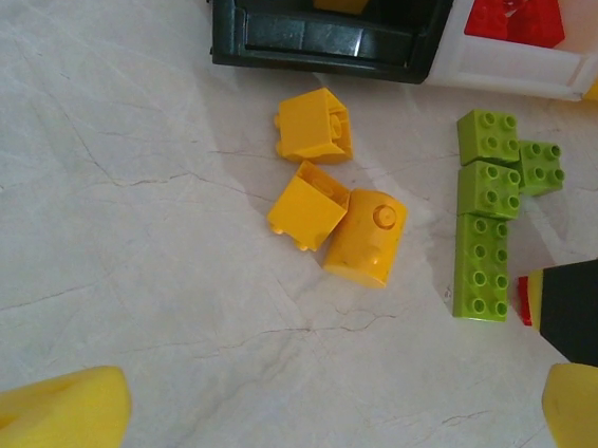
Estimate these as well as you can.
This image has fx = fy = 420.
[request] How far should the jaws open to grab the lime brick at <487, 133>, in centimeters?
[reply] Something like 3.7 cm.
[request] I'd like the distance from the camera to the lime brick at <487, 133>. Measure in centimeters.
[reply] Roughly 26.0 cm.
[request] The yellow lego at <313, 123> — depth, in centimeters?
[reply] I'd say 21.5 cm.
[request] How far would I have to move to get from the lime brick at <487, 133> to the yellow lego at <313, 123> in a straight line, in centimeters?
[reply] Looks like 11.7 cm.
